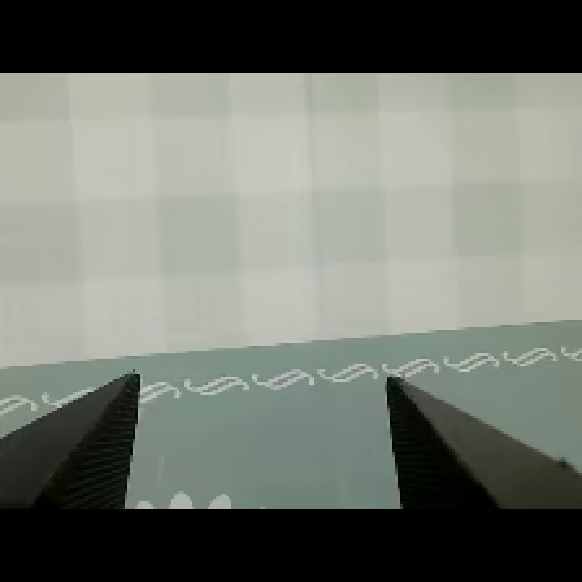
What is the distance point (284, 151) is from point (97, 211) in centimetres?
10.0

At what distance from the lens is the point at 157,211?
0.314 m

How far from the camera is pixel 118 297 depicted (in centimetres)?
31.3

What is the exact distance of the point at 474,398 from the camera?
0.344m

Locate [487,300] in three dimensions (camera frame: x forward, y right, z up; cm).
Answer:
(34.3, 11.9, 0.0)

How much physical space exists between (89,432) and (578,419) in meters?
0.333

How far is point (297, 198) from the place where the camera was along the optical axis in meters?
0.325

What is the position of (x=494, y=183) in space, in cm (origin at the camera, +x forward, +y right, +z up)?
(34.2, 12.3, 6.5)

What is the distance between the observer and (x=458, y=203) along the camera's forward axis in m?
0.339

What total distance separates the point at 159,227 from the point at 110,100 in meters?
0.067

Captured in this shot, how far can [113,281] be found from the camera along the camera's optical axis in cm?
31.2

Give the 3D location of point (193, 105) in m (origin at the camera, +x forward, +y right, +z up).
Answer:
(0.315, -0.039, 0.099)

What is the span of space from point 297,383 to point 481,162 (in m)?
0.157

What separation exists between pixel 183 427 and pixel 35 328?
0.089m

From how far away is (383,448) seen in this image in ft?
1.106

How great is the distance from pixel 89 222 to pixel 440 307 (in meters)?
0.189

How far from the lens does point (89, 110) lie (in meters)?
0.308

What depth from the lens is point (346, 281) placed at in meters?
0.331
